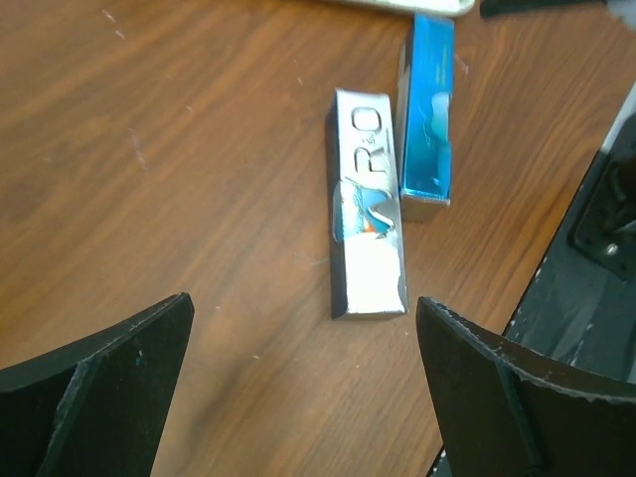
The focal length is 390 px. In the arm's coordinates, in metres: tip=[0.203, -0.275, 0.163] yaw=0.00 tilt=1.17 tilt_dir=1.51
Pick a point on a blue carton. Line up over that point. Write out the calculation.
Blue carton: at (424, 75)
Spot straight below the gripper: (280, 338)
Offset right in the picture ≈ 0.115 m
Offset up in the picture ≈ 0.221 m
Picture right, in the arm's axes = (cos(yaw), sin(yaw)) = (cos(0.00), sin(0.00)) = (1.000, 0.000)
Picture up, in the arm's axes = (-sin(yaw), cos(yaw)) = (0.000, 1.000)
Move = offset right * picture right + offset up * picture up = 0.115 * (1.000, 0.000) + 0.221 * (0.000, 1.000) = (0.115, 0.221) m
New position = tip + move = (0.203, -0.275) + (0.115, 0.221) = (0.318, -0.054) m
Length of the move = sqrt(0.115^2 + 0.221^2) = 0.249 m
Already lined up (within 0.02 m)? 0.249 >= 0.02, so no
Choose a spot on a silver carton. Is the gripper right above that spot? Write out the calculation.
Silver carton: at (368, 248)
Spot straight below the gripper: (280, 338)
Offset right in the picture ≈ 0.060 m
Offset up in the picture ≈ 0.062 m
Picture right, in the arm's axes = (cos(yaw), sin(yaw)) = (cos(0.00), sin(0.00)) = (1.000, 0.000)
Picture up, in the arm's axes = (-sin(yaw), cos(yaw)) = (0.000, 1.000)
Move = offset right * picture right + offset up * picture up = 0.060 * (1.000, 0.000) + 0.062 * (0.000, 1.000) = (0.060, 0.062) m
New position = tip + move = (0.203, -0.275) + (0.060, 0.062) = (0.263, -0.213) m
Length of the move = sqrt(0.060^2 + 0.062^2) = 0.086 m
Lined up (within 0.02 m)? 0.086 >= 0.02, so no
